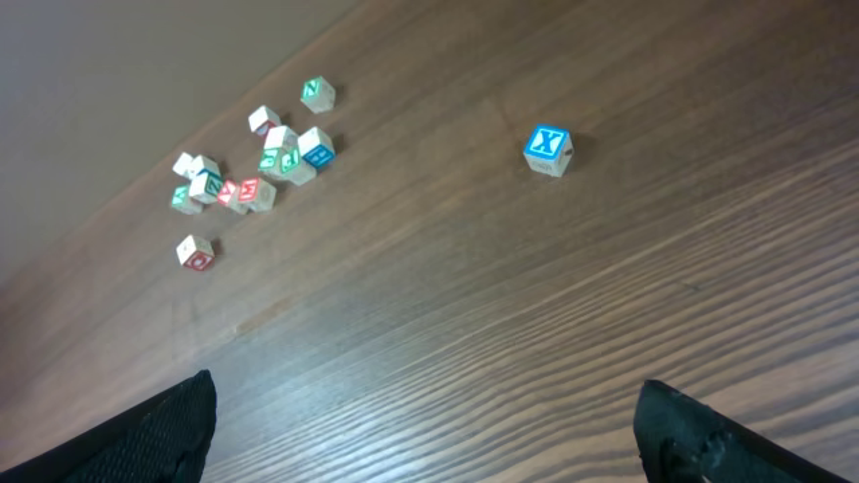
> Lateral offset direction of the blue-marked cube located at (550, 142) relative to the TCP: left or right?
right
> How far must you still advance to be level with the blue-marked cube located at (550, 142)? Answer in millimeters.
roughly 295 millimeters
